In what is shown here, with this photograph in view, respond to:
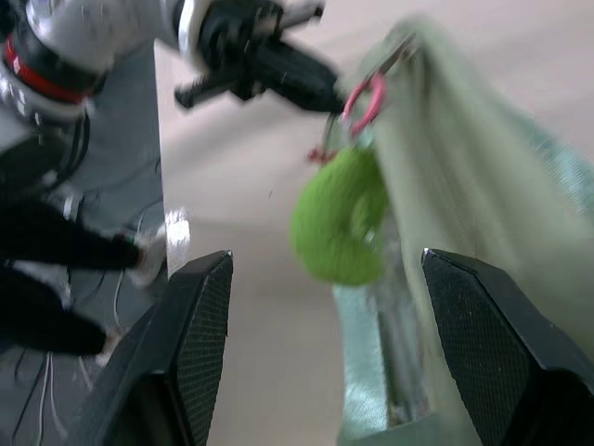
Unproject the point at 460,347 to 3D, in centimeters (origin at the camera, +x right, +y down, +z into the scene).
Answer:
(3.6, 2.7, 7.9)

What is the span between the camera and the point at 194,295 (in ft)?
0.23

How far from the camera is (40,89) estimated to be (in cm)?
25.6

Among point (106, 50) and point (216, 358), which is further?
point (106, 50)

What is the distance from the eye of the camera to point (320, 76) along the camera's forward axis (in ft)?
0.67

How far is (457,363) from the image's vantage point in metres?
0.08

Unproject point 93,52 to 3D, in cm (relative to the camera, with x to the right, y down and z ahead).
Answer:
(-13.9, -11.9, 25.2)

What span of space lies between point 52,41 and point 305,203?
225 millimetres

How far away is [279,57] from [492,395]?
0.653 feet

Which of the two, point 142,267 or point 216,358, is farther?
point 142,267

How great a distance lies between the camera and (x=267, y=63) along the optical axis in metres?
0.21

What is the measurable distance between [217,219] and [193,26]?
171 millimetres

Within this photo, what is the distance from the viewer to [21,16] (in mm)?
239

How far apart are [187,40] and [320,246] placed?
0.16 meters

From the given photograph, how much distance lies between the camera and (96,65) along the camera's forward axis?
262 mm

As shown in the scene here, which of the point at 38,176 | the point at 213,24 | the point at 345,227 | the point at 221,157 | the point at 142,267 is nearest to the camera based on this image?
the point at 345,227

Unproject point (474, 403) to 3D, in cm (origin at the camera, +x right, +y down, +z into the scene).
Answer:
(3.7, 3.7, 7.4)

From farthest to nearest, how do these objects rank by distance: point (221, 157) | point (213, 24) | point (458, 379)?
point (221, 157) > point (213, 24) > point (458, 379)

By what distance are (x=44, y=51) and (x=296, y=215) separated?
0.750 feet

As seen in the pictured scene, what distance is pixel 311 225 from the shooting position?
5.31 inches

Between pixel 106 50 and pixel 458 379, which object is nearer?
pixel 458 379

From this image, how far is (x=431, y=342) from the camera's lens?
0.11 m

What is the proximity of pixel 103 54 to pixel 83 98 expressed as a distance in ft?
0.14
